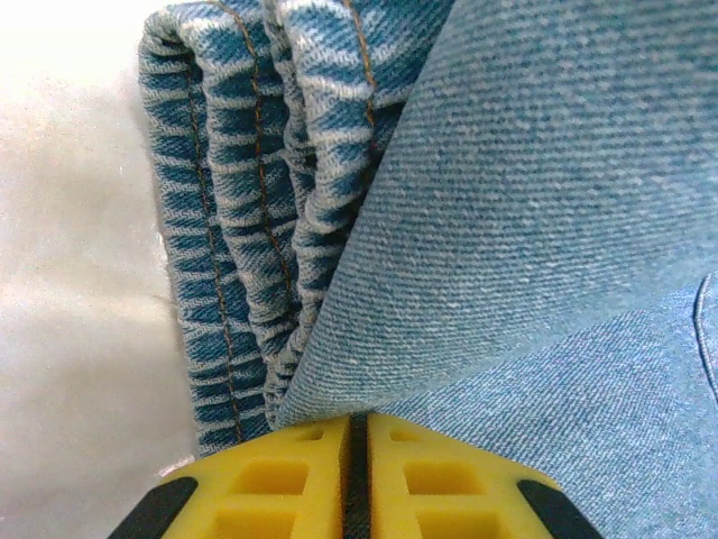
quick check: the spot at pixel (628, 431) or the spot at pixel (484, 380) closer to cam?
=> The spot at pixel (484, 380).
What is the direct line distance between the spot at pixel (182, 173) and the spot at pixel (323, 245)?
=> 3.4 centimetres.
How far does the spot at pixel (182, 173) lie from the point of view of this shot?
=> 8.6 centimetres.
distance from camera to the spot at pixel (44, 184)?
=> 8.1 centimetres.
